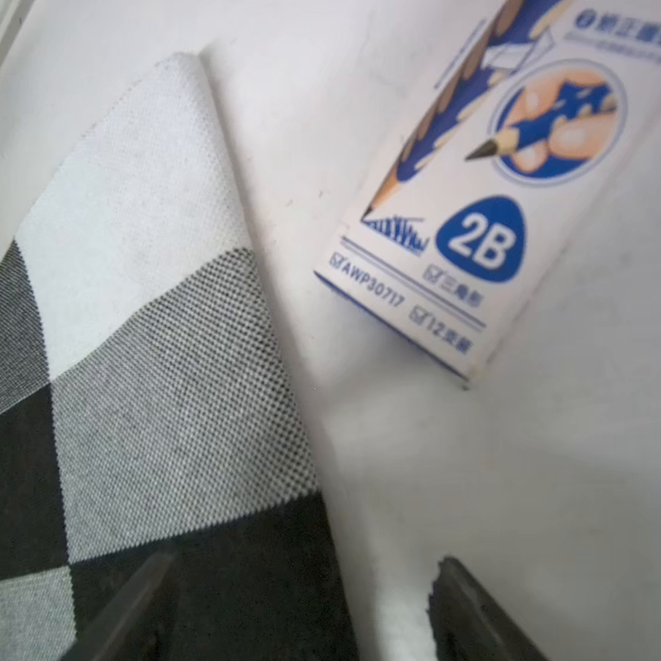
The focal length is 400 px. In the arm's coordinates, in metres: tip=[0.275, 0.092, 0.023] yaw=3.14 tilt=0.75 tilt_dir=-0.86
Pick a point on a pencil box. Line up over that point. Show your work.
Pencil box: pixel (537, 101)
Going straight down, the gripper lands at: (326, 556)
Gap right in the image ≈ 0.053 m
Gap up in the image ≈ 0.099 m
Image right, in the arm's axes = (cos(yaw), sin(yaw)) = (cos(3.14), sin(3.14)) = (-1.000, 0.002)
Image up, in the arm's axes = (-sin(yaw), cos(yaw)) = (-0.002, -1.000)
Move = gap right · image right + gap up · image up = 0.053 · (-1.000, 0.002) + 0.099 · (-0.002, -1.000) = (-0.053, -0.099) m
Target = tip + move = (0.275, 0.092) + (-0.053, -0.099) = (0.222, -0.007) m
Distance to move = √((-0.053)² + (-0.099)²) = 0.112 m
Lined up before moving (within 0.02 m)? 0.112 ≥ 0.02, so no
